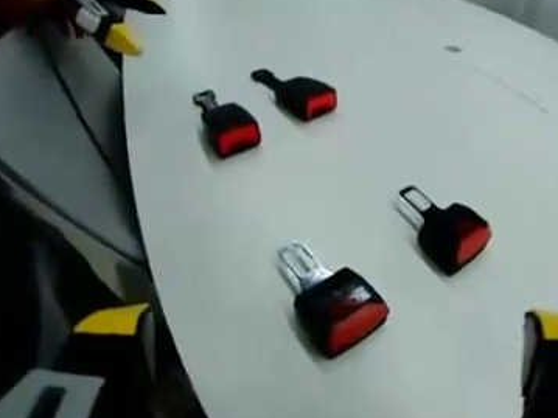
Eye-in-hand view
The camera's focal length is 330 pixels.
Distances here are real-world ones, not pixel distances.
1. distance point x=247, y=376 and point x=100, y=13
It's about 0.396 m.
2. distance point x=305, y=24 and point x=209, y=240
It's about 0.581 m.
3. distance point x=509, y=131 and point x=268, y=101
It's about 0.333 m.
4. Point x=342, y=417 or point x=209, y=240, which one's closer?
That's point x=342, y=417.
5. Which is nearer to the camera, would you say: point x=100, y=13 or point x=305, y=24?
Point x=100, y=13, it seems.
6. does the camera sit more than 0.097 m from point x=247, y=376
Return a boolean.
True
